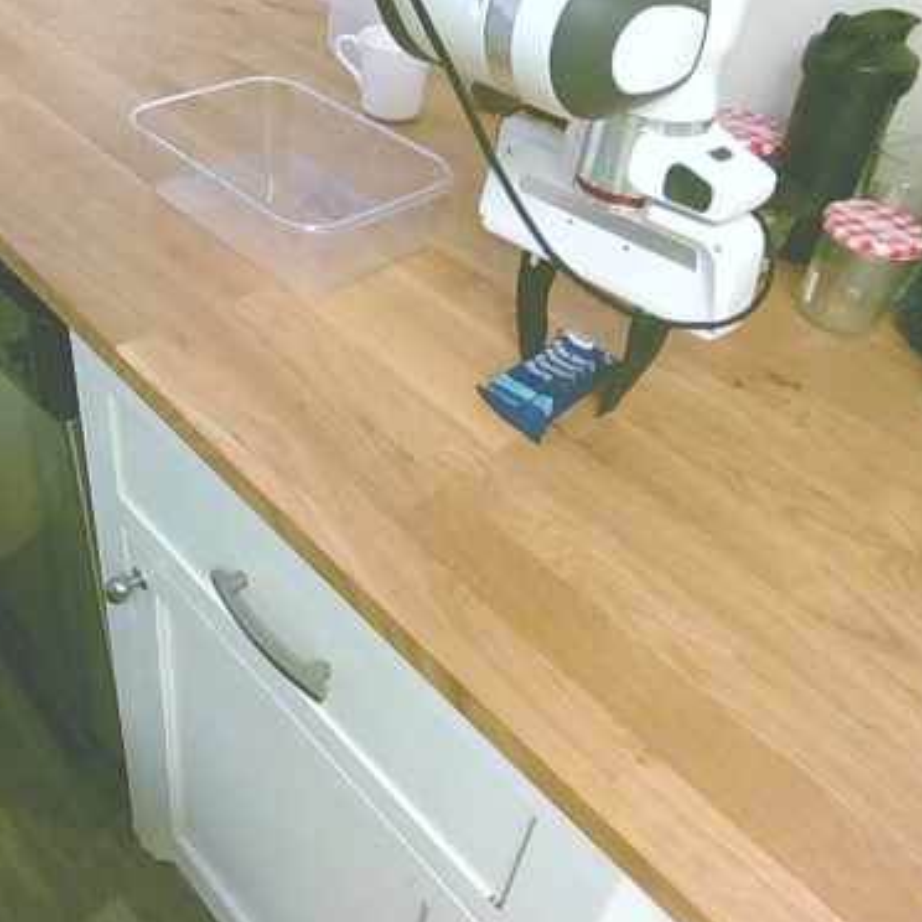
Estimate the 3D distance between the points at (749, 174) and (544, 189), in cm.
13.8
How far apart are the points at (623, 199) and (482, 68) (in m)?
0.135
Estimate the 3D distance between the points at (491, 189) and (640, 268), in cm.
12.7
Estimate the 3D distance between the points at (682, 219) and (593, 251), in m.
0.077
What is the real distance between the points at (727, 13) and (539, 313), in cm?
24.7
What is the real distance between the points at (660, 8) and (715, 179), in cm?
11.7
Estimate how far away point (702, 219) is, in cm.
56.5
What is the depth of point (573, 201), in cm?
63.9
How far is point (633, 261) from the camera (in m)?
0.617
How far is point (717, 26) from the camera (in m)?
0.532
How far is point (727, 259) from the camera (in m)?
0.564
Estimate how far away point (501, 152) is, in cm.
66.6
